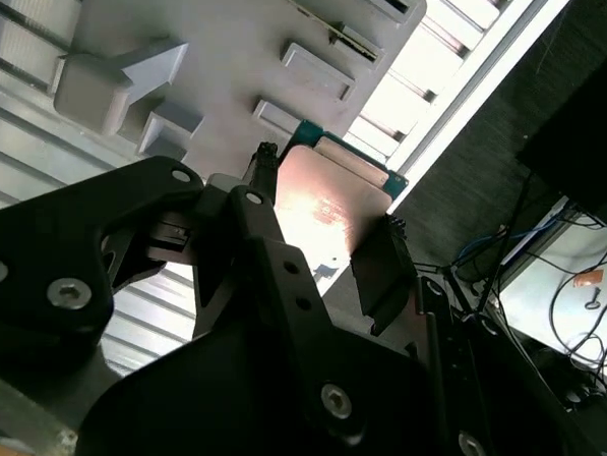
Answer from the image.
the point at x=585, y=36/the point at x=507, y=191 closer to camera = point at x=585, y=36
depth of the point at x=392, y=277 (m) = 0.130
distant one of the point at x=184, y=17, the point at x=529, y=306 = point at x=529, y=306
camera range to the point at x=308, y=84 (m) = 0.317
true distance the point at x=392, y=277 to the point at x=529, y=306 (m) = 1.466
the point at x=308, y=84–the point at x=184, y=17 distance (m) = 0.103
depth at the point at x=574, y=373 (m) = 1.644
